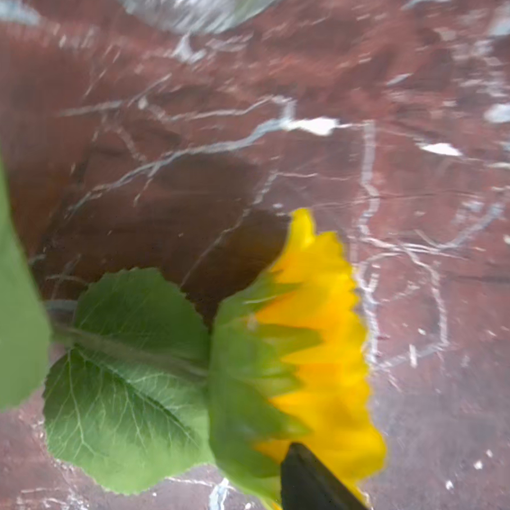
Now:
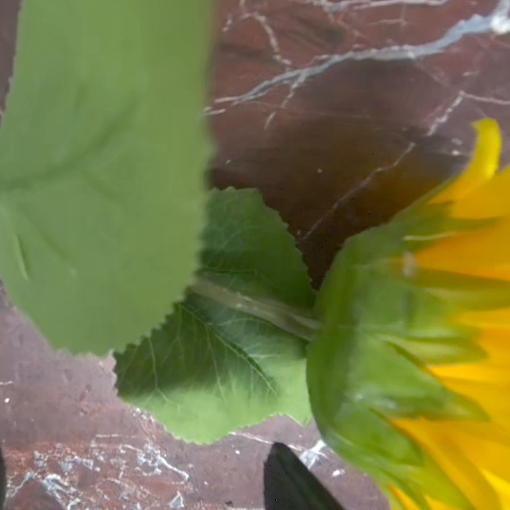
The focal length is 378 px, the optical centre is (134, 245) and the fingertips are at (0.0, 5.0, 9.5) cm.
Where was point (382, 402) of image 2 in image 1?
[246, 431]
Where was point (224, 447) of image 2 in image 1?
[141, 491]
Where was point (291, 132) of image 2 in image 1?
[154, 207]
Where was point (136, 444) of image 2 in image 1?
[59, 497]
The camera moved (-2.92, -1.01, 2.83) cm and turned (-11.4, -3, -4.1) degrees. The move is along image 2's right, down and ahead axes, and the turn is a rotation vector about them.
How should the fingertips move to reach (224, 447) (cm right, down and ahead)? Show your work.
Match in image 1: (141, 491)
Lens distortion: small
With the camera's turn undone = (141, 491) rotated by (11.4, 3, 4.1) degrees = (146, 396)
Parallax in x = 146 - 224 = -78 px
Pixels from centre = 146 - 134 = 12 px
Depth = (focal length * move right - pixels from centre * move ahead) / parallax = (378 * (-2.92) - 12 * 2.83) / (-78) = (-1103.76 - 33.96) / (-78) = -1137.72 / (-78) = 14.6 cm
Right of the camera ≈ 3.4 cm
Down from the camera ≈ 7.4 cm
From the fingertips = (right, down, depth) - fingertips = (3.4, 7.4, 14.6) - (0.0, 5.0, 9.5) = (3.4, 2.4, 5.1) cm
Between the fingers? no
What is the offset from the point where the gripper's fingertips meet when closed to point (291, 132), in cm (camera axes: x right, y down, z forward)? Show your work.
Match in image 1: (154, 207)
Lens distortion: small
With the camera's turn undone = (154, 207) rotated by (11.4, 3, 4.1) degrees = (181, 130)
Parallax in x = 181 - 291 = -110 px
Pixels from centre = 181 - 134 = 47 px
Depth = (focal length * move right - pixels from centre * move ahead) / parallax = (378 * (-2.92) - 47 * 2.83) / (-110) = (-1103.76 - 133.01) / (-110) = -1236.77 / (-110) = 11.2 cm
Right of the camera ≈ 4.7 cm
Down from the camera ≈ -3.2 cm
From the fingertips = (right, down, depth) - fingertips = (4.7, -3.2, 11.2) - (0.0, 5.0, 9.5) = (4.7, -8.2, 1.7) cm
Between the fingers? no
